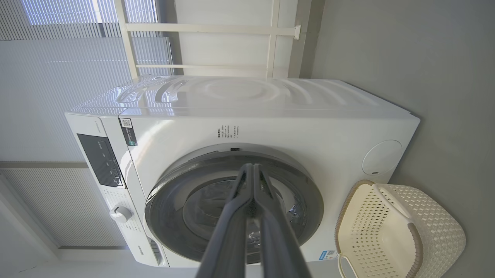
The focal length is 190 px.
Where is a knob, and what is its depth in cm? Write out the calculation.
Location: (121, 214)
Endpoints: (113, 207), (127, 221)
Apparent span = √((127 - 113)² + (221 - 207)²) = 20 px
True span ≈ 5.1 cm
Distance = focal length × true span / apparent span = 190 × 5.1 / 20 = 48.4 cm
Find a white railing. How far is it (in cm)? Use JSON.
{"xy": [272, 30], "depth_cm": 97.8}
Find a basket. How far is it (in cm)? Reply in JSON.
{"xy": [401, 238], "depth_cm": 49.8}
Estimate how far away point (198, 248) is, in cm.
55.4
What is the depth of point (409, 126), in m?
0.413
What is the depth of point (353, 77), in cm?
69.0
